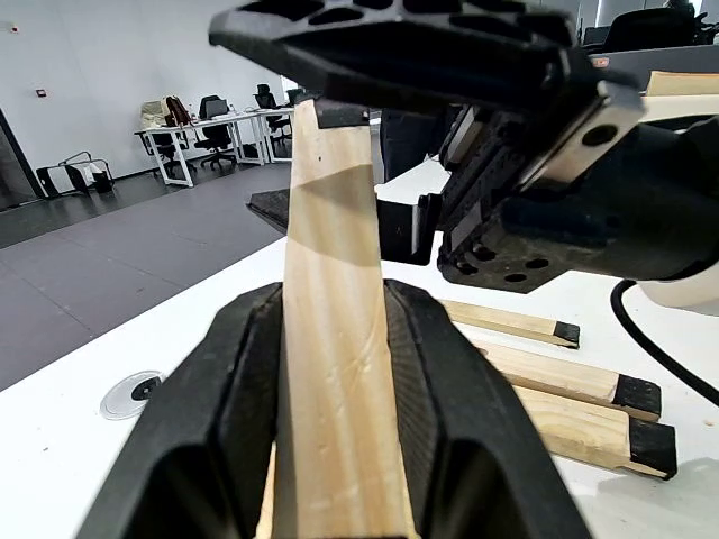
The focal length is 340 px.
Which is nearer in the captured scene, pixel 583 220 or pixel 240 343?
pixel 240 343

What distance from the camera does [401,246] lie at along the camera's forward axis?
0.14 m

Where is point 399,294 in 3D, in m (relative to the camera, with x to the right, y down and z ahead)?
(0.010, 0.003, 0.083)

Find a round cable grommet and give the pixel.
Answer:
(133, 391)

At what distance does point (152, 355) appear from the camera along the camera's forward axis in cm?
35.7

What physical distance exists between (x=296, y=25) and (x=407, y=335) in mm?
65

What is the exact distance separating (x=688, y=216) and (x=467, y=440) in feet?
0.37

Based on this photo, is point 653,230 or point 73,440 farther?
point 73,440

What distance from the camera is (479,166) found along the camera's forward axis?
0.376ft

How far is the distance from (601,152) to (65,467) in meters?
0.36

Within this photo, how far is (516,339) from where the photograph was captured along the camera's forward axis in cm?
31.3

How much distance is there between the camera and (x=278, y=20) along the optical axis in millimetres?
69

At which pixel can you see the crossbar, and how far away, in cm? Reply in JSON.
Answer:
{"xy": [331, 370], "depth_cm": 8.0}

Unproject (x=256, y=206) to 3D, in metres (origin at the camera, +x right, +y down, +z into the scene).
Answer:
(-0.045, -0.035, 0.154)

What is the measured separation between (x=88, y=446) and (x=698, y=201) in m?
0.39

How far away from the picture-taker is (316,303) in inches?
3.49

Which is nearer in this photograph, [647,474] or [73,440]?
[647,474]

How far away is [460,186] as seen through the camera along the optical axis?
12.5cm

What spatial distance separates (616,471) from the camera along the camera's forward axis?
20.5 cm
